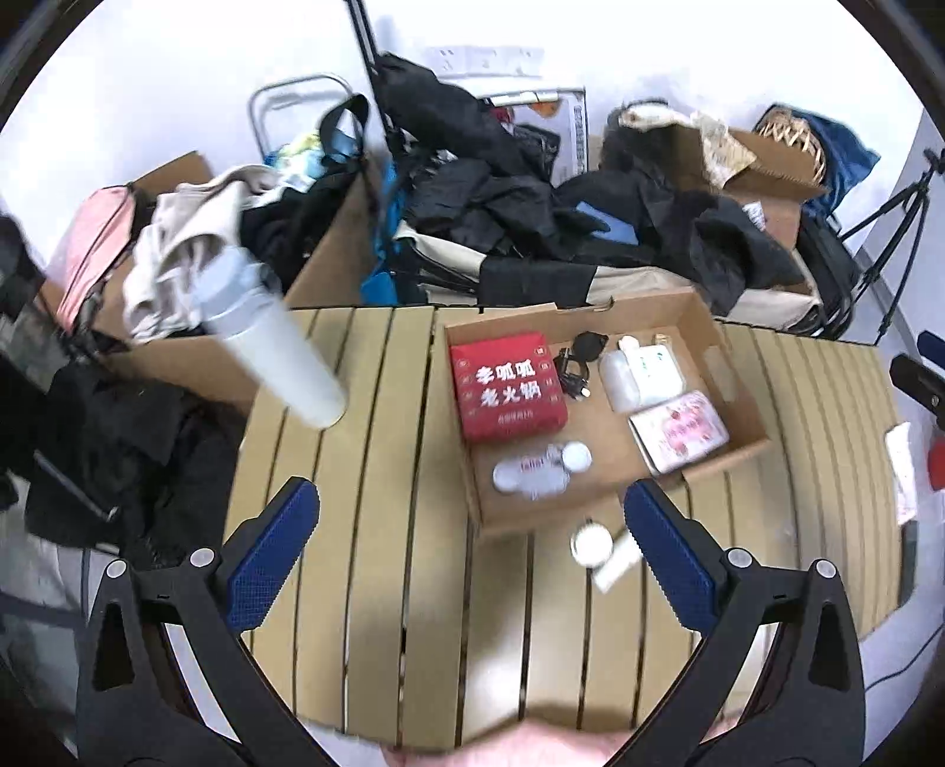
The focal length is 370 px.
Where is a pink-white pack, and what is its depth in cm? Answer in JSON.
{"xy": [680, 430], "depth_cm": 33.8}
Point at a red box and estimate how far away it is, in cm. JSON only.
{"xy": [508, 386], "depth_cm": 36.3}
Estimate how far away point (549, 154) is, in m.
0.67
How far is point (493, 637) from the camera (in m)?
0.27
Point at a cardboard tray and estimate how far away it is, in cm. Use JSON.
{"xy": [611, 459], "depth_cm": 34.9}
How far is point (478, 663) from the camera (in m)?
0.26
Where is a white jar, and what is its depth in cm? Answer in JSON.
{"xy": [591, 543], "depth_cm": 29.7}
